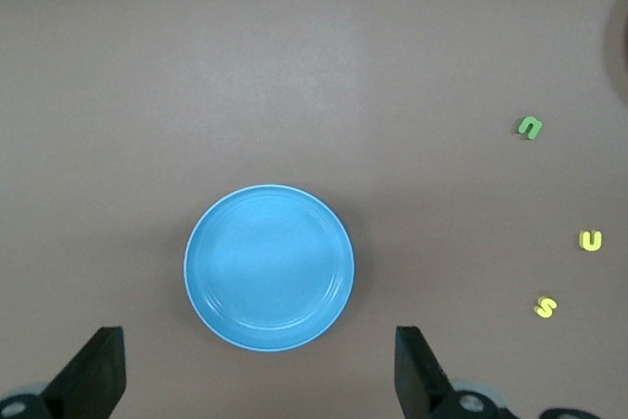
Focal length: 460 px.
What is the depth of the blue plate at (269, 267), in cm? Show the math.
Actual size ≈ 19.7 cm
Edges: (184, 268), (353, 268)
Size in pixels = 353 - 184 = 169 px
Distance from the camera = focal length · actual size / size in pixels = 460 · 19.7 / 169 = 53.6 cm
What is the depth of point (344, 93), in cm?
54.7
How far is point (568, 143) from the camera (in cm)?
55.9
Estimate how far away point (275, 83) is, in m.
0.544
